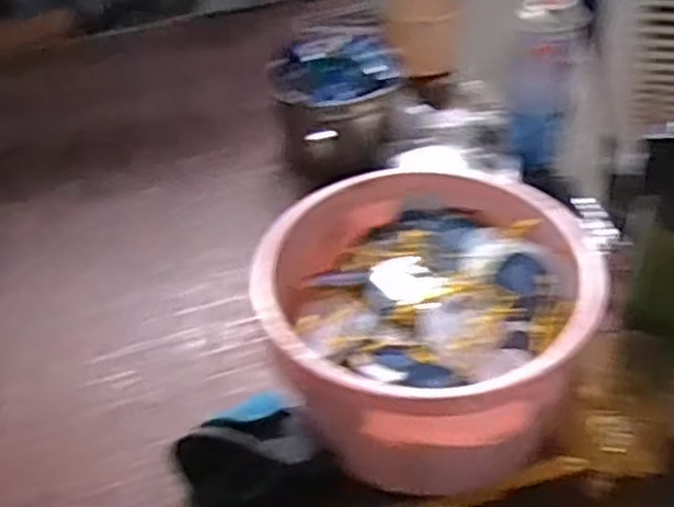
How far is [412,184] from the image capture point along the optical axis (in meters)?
0.599

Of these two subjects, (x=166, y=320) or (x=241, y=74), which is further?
(x=241, y=74)

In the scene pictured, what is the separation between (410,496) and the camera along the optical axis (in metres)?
0.529

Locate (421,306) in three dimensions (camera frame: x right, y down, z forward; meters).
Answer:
(0.057, 0.036, 0.525)

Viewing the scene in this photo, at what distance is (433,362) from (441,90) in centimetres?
49.7

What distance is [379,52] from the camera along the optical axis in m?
0.793

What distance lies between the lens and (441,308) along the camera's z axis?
519 millimetres

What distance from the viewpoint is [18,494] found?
0.544 m

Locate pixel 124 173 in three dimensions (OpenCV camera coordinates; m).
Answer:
(-0.226, -0.085, 0.827)

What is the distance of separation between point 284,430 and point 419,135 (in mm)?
368

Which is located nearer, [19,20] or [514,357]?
[514,357]

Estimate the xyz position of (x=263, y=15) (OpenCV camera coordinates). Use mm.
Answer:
(-96, -310, 1007)

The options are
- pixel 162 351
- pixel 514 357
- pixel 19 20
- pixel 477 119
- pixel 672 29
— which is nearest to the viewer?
pixel 514 357

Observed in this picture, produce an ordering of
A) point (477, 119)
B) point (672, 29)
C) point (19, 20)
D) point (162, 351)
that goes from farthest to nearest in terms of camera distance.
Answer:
1. point (19, 20)
2. point (477, 119)
3. point (162, 351)
4. point (672, 29)

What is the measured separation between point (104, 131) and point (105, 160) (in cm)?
4.7

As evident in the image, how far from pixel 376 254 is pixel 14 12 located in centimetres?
109.0

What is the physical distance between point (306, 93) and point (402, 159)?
0.115 metres

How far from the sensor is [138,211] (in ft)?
2.616

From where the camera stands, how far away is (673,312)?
506 millimetres

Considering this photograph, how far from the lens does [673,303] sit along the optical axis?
50.4 centimetres

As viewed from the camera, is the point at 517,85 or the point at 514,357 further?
the point at 517,85

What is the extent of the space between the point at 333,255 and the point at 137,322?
19.0cm

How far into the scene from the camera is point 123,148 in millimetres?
847
